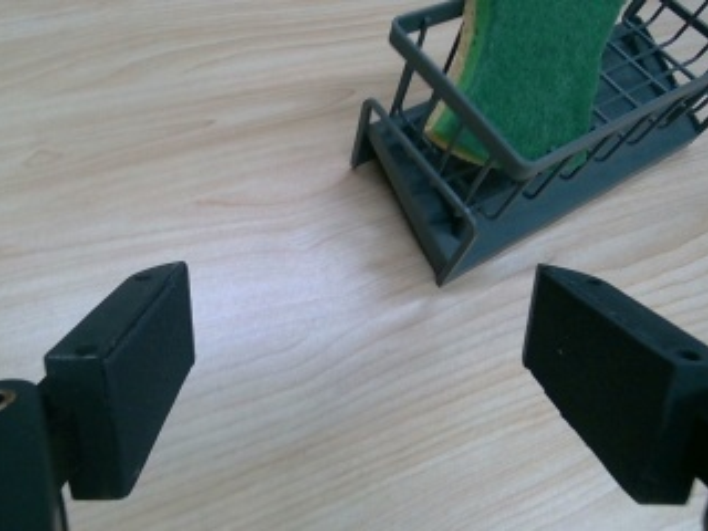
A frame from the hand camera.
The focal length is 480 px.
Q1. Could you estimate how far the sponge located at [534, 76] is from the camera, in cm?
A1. ~21.7 cm.

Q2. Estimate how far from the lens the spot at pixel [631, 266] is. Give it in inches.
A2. ~11.9 in.

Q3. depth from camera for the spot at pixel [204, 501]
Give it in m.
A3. ~0.205 m.

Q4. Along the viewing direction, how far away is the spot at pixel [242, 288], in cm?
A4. ~25.1 cm.

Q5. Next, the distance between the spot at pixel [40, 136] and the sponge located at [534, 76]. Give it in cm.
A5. ~27.0 cm.

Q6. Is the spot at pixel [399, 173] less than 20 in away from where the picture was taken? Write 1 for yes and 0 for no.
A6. 1

